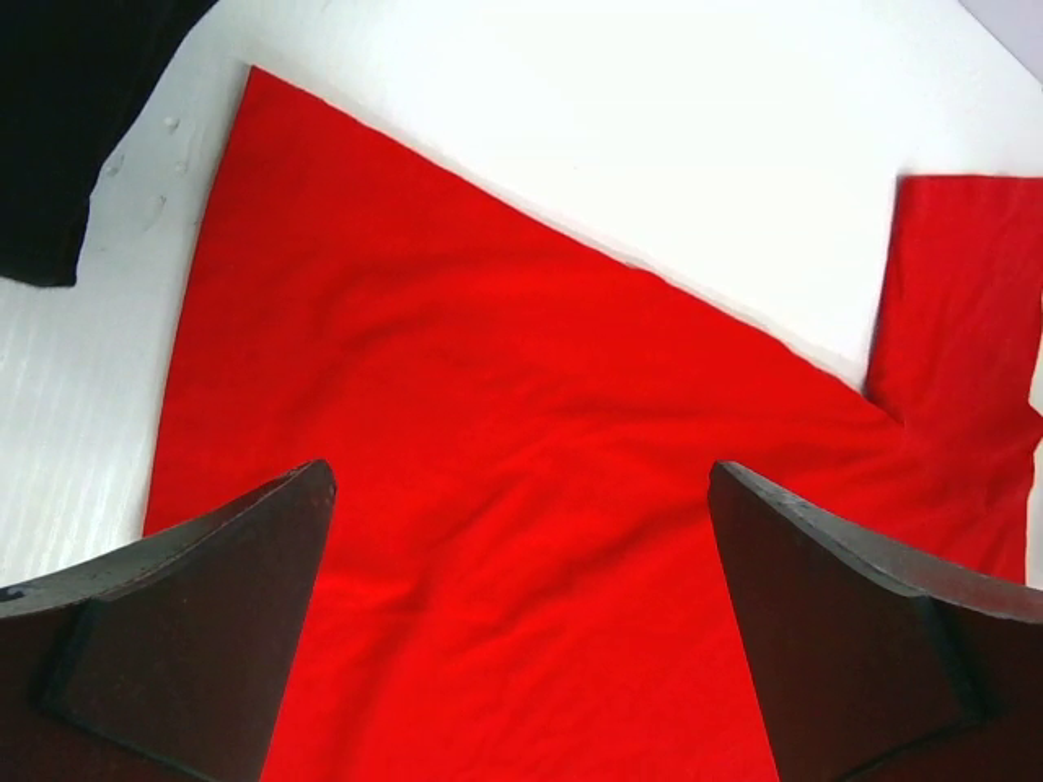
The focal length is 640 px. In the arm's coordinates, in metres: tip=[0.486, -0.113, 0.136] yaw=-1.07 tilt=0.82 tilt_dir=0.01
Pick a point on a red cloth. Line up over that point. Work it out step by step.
Red cloth: pixel (523, 406)
Where the gripper would land: (386, 394)
Error right in the picture ≈ 0.060 m
Error up in the picture ≈ -0.010 m
Picture right, in the arm's axes = (cos(yaw), sin(yaw)) = (cos(-1.07), sin(-1.07)) = (0.480, -0.877)
Picture up, in the arm's axes = (-sin(yaw), cos(yaw)) = (0.877, 0.480)
Move = error right × picture right + error up × picture up = 0.060 × (0.480, -0.877) + (-0.010) × (0.877, 0.480) = (0.020, -0.057) m
Goal = tip + move = (0.486, -0.113) + (0.020, -0.057) = (0.506, -0.170) m
Distance to move = √(0.020² + (-0.057)²) = 0.060 m
Lined up to begin with (within 0.02 m)? 0.060 ≥ 0.02, so no
